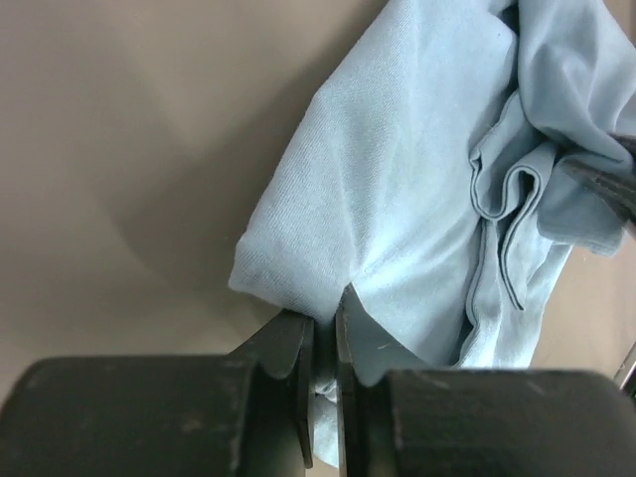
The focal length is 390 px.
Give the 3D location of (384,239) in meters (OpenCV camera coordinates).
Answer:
(0.024, 0.000, 0.155)

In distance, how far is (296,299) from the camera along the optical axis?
0.111 metres

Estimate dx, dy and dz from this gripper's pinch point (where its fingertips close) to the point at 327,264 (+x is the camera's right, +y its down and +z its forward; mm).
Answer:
(0, -11, -28)

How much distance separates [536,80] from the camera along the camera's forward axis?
0.201 m

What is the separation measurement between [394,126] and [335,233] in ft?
0.163

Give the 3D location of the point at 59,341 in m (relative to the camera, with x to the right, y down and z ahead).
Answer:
(-0.076, 0.030, 0.111)

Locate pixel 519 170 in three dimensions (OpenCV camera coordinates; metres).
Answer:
(0.100, -0.035, 0.198)

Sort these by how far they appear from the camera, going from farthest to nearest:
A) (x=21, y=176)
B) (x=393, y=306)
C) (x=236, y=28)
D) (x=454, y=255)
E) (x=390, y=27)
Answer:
(x=454, y=255), (x=393, y=306), (x=390, y=27), (x=236, y=28), (x=21, y=176)

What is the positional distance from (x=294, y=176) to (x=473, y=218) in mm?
118

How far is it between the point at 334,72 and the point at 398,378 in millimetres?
127

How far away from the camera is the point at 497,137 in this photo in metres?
0.199

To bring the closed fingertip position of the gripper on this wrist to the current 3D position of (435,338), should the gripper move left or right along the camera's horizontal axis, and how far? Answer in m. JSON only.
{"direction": "right", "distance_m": 0.054}

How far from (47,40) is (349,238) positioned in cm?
9.9

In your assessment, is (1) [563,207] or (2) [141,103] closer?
(2) [141,103]

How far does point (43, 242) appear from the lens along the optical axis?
104mm

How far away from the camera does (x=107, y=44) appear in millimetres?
103

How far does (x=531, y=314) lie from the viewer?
0.816 ft

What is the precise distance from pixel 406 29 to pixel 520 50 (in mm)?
90

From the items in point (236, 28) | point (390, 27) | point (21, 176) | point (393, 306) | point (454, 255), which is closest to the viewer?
point (21, 176)

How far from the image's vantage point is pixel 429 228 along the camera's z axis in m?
0.176

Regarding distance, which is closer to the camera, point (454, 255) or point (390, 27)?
point (390, 27)

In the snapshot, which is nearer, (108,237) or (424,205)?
(108,237)

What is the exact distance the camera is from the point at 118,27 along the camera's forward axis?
0.341 ft

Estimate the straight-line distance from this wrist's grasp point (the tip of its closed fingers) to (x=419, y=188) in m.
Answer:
0.061

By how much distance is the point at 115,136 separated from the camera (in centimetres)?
10.9

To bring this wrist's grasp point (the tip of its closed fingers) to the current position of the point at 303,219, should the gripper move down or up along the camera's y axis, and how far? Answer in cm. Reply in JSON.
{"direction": "up", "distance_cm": 2.5}

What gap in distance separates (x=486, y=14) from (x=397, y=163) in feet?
0.311
